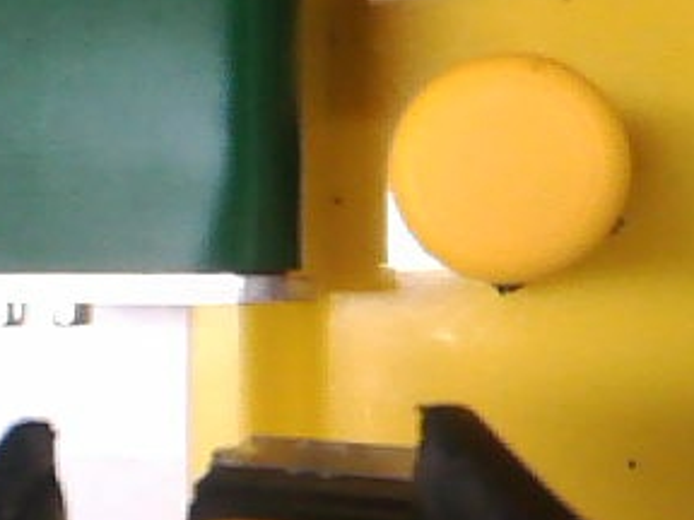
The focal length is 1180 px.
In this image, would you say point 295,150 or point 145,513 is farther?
point 145,513

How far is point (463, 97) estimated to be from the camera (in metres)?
0.197

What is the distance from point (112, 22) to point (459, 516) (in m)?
0.139

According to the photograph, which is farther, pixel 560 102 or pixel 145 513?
pixel 145 513

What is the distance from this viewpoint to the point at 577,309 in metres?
0.267

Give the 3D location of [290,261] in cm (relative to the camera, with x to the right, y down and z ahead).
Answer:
(-1.0, 0.0, 21.1)

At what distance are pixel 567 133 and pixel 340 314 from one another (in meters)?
0.093

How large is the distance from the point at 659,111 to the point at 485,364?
6.7cm

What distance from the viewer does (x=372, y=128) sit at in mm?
273

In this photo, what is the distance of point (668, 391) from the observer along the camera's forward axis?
0.868ft

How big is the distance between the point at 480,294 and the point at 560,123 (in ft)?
0.264

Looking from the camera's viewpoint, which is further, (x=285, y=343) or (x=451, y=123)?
(x=285, y=343)

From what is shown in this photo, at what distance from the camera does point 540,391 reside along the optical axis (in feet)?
0.881

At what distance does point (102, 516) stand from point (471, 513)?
206mm

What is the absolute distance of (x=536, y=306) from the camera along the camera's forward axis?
26.9 cm

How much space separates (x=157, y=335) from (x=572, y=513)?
0.198 metres

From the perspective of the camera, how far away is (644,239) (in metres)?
0.265

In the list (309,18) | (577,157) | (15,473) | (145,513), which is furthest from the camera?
(145,513)

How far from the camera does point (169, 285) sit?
0.689 ft

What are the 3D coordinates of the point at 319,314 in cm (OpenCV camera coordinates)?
(-0.6, 1.2, 27.4)

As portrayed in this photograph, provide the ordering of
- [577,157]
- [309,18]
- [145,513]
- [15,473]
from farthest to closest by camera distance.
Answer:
1. [145,513]
2. [309,18]
3. [577,157]
4. [15,473]

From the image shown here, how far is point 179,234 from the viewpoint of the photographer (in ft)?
0.687

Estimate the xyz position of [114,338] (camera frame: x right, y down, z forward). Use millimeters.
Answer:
(-56, 19, 285)
